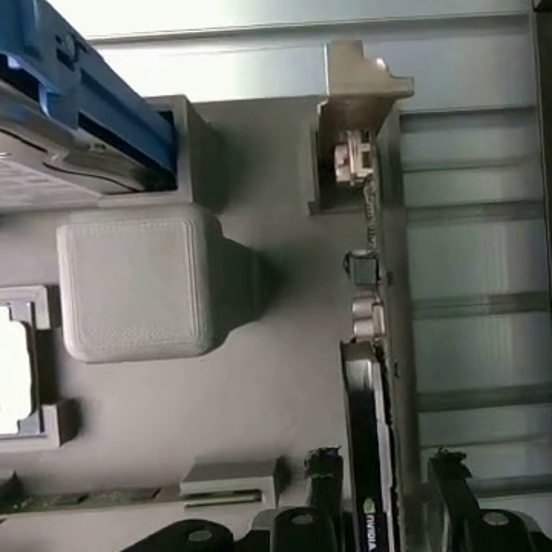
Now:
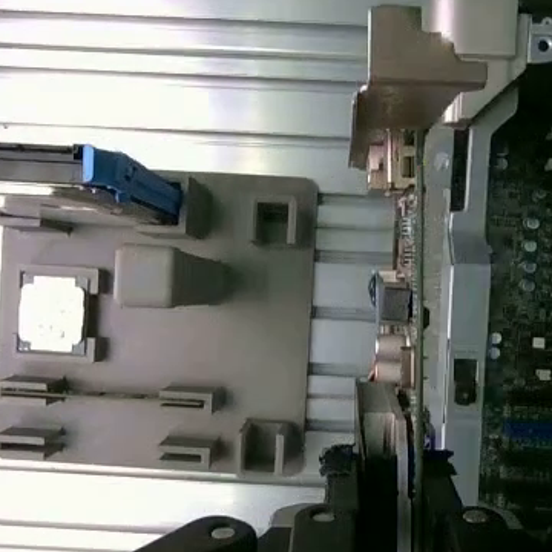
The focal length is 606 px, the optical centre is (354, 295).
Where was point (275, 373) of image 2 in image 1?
hidden
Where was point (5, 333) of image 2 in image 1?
out of view
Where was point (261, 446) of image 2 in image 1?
out of view
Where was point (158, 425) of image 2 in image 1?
hidden
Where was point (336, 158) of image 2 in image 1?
[422, 55]
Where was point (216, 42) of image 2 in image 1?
out of view
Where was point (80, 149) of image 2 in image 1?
out of view
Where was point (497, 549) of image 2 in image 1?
on the gripper
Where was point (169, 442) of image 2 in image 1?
out of view
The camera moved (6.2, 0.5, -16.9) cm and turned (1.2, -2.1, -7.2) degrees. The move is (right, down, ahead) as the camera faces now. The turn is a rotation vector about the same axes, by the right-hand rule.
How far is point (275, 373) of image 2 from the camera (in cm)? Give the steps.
Same point in image 1: hidden, so can't triangulate
Estimated depth ~ 42.0 cm
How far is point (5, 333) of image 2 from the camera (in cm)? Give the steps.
Same point in image 1: out of view, so can't triangulate
Estimated depth ~ 42.1 cm
